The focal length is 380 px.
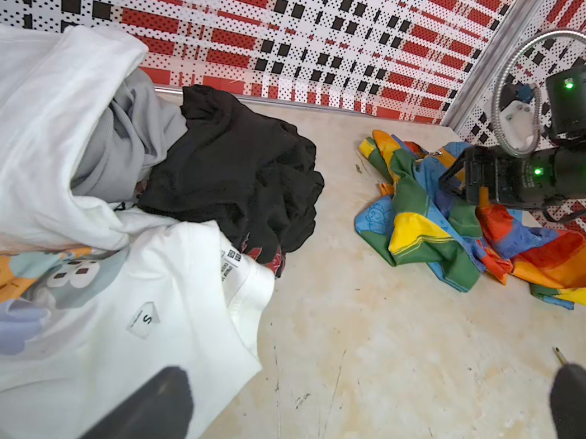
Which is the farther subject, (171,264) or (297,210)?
(297,210)

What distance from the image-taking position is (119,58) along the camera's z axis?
0.999ft

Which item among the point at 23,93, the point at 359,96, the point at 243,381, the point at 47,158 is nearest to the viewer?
the point at 47,158

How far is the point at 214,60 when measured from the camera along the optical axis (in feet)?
2.016

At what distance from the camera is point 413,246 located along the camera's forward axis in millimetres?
462

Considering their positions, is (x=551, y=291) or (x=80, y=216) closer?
(x=80, y=216)

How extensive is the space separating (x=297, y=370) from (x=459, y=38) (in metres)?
0.707

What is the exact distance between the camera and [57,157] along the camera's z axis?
256 millimetres

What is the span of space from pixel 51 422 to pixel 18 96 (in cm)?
18.5

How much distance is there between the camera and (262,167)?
14.02 inches

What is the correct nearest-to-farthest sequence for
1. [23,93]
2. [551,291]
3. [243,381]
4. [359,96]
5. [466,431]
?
[23,93] → [243,381] → [466,431] → [551,291] → [359,96]

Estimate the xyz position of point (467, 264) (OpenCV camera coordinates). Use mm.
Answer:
(224, 54, 457)

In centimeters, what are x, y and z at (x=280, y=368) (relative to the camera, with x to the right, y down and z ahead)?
(-0.6, 11.6, 34.5)

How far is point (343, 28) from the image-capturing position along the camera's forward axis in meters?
0.638

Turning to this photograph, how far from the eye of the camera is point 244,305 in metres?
0.327

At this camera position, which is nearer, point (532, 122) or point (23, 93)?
point (23, 93)

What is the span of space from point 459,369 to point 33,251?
38.5cm

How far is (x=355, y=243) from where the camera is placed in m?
0.476

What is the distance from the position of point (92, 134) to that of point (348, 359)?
270 millimetres

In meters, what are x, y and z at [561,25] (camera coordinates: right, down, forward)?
(0.544, -0.368, 0.640)

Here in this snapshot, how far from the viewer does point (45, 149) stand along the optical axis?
26.1 cm

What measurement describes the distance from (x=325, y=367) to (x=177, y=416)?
0.273m

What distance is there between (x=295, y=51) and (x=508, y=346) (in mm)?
537
